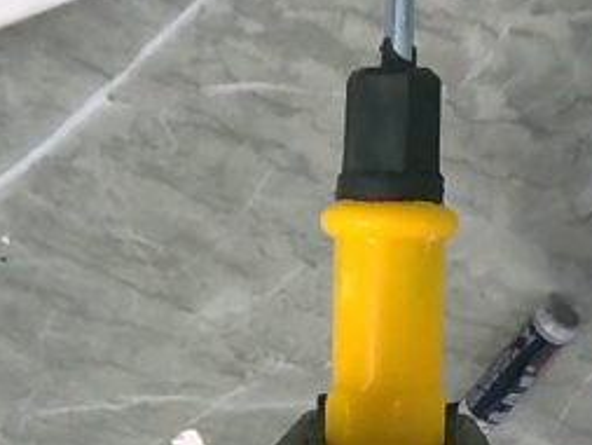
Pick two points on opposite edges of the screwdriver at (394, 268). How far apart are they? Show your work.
Real span: about 1.4 cm
Opposite edges: (335, 268), (443, 268)
Span in pixels = 443 - 335 = 108 px
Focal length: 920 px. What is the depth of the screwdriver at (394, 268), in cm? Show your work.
Distance from the camera = focal length * real span / span in pixels = 920 * 1.4 / 108 = 11.9 cm
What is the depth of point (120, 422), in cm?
24.1
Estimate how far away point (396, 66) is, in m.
0.112
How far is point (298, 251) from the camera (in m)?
0.199
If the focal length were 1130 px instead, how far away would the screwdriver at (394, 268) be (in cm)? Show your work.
Distance from the camera = focal length * real span / span in pixels = 1130 * 1.4 / 108 = 14.6 cm
